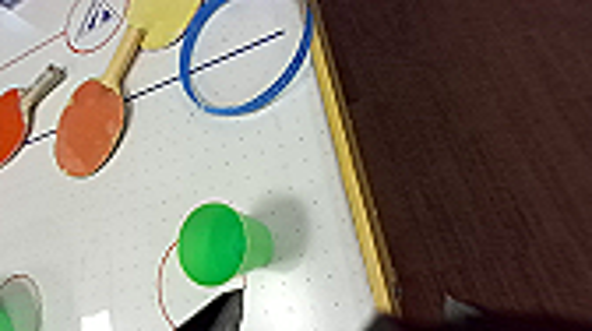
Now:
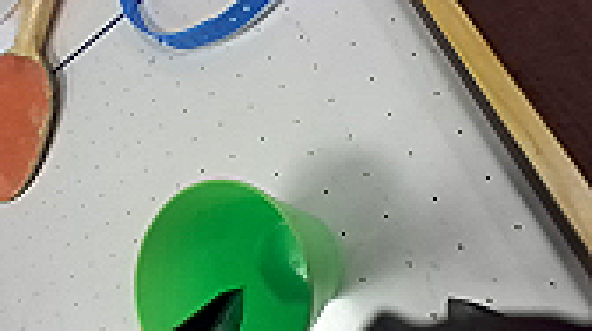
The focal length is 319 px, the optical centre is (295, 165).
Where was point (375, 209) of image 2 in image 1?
[293, 226]
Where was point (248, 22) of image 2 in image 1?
[251, 110]
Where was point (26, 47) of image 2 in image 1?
[111, 81]
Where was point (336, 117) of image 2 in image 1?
[285, 176]
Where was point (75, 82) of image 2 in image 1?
[140, 112]
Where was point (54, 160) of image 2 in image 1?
[118, 158]
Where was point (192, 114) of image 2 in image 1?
[211, 153]
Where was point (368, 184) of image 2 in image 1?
[293, 214]
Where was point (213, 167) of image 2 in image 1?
[217, 187]
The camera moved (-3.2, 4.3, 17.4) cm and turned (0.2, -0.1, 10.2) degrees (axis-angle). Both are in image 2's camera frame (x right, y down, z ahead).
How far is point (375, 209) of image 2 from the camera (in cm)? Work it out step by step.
Same point in image 1: (293, 226)
Lens distortion: small
Corrected for the turn = (293, 226) rotated by (-0.2, 0.1, -10.2) degrees = (304, 226)
Disparity in x = 304 - 375 = -71 px
Pixels from centre = 304 - 295 = 9 px
Depth = (focal length * move right - pixels from centre * move ahead) / disparity = (319 * (-3.2) - 9 * 17.4) / (-71) = (-1020.8 - 156.6) / (-71) = -1177.4 / (-71) = 16.6 cm
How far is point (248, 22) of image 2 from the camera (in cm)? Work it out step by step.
Same point in image 1: (251, 110)
Lens distortion: small
Corrected for the turn = (251, 110) rotated by (-0.2, 0.1, -10.2) degrees = (243, 120)
Disparity in y = 120 - 22 = 98 px
Pixels from centre = 120 - 165 = -45 px
Depth = (focal length * move down - pixels from centre * move ahead) / disparity = (319 * 4.3 - (-45) * 17.4) / 98 = (1371.7 - (-783)) / 98 = 2154.7 / 98 = 22.0 cm
